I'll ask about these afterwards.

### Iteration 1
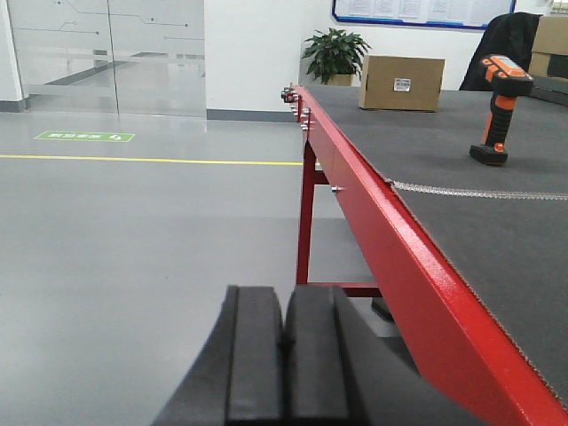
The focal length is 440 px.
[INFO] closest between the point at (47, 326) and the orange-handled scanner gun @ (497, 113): The orange-handled scanner gun @ (497, 113).

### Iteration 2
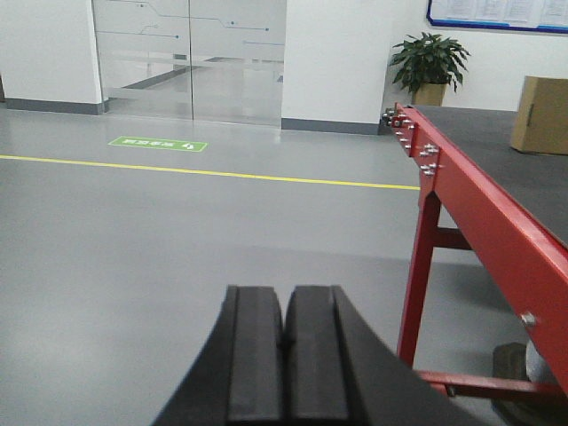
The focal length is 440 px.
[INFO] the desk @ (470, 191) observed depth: 0.78 meters.
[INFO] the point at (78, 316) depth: 1.60 meters.

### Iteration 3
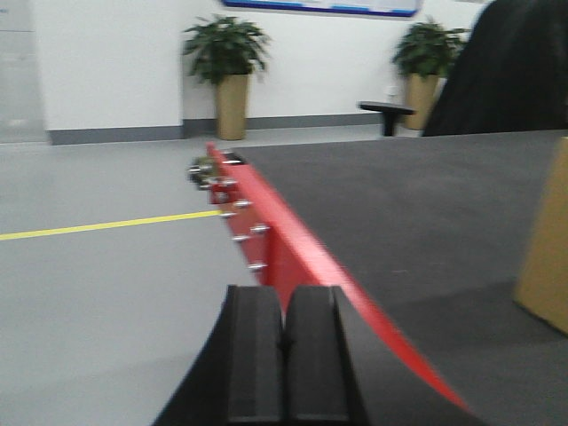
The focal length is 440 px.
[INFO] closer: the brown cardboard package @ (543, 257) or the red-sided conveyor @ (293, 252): The brown cardboard package.
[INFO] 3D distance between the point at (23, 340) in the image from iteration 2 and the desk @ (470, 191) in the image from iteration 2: 1.45 meters.
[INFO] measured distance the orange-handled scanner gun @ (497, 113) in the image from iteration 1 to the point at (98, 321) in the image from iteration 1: 1.48 meters.

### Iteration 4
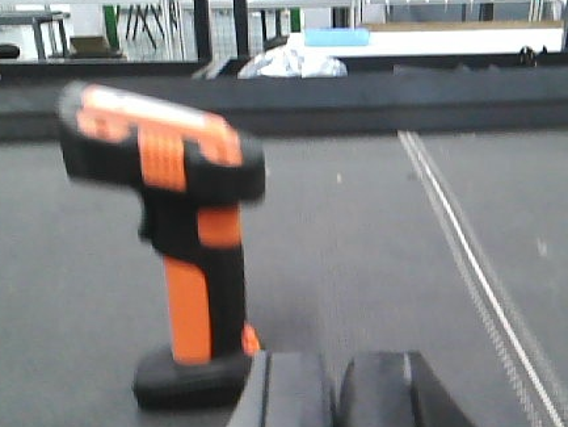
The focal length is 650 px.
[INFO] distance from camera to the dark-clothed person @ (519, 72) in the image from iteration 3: 1.37 meters.
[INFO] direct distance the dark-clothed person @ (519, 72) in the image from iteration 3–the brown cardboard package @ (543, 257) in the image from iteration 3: 1.17 meters.
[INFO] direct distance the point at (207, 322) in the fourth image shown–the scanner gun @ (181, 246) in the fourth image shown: 0.05 meters.
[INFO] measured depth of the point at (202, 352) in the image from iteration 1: 0.09 meters.
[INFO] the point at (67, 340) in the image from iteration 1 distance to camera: 1.53 meters.
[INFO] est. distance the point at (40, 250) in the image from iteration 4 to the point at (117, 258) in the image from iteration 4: 0.08 meters.
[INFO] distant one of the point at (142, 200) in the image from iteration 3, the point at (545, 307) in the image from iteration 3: The point at (142, 200) in the image from iteration 3.
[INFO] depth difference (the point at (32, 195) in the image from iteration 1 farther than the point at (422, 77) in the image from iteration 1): 1.62 meters.
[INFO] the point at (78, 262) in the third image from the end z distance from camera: 1.96 meters.
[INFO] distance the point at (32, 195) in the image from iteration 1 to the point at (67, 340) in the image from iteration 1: 1.53 meters.
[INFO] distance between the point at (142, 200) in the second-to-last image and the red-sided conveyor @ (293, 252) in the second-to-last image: 2.37 meters.
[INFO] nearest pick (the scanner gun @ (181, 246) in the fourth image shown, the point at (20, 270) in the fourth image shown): The scanner gun @ (181, 246) in the fourth image shown.
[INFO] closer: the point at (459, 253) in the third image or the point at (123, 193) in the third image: The point at (459, 253) in the third image.
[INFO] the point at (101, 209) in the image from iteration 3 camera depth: 2.56 meters.
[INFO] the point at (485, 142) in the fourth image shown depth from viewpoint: 0.87 meters.
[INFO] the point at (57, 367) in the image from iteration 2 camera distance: 1.37 meters.
